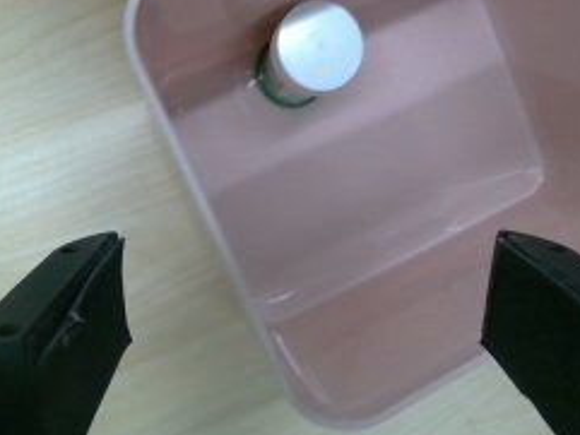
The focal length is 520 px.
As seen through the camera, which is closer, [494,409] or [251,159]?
[251,159]

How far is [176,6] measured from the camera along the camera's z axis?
18.7cm

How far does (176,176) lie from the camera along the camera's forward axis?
27.4cm

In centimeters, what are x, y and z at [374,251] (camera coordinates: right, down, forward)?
(4.8, 2.0, 30.4)

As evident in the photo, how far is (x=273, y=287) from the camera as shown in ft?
0.951

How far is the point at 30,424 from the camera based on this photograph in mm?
65

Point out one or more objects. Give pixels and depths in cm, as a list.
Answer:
- bottle (311,51): 23.4 cm
- box (417,183): 31.0 cm

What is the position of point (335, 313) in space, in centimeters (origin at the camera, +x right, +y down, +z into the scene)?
(2.4, 5.2, 28.3)

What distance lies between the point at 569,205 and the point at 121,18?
0.859 feet

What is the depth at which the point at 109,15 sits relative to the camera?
0.263 meters

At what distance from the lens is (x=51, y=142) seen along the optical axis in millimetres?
258

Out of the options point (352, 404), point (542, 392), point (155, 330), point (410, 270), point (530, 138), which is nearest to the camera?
point (542, 392)

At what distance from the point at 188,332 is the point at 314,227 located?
0.296ft

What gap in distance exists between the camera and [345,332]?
250 millimetres

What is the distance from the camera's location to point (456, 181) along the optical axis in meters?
0.316

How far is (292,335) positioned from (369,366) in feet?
0.272

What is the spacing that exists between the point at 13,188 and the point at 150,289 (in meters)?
0.086

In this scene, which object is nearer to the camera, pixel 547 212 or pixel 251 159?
pixel 251 159
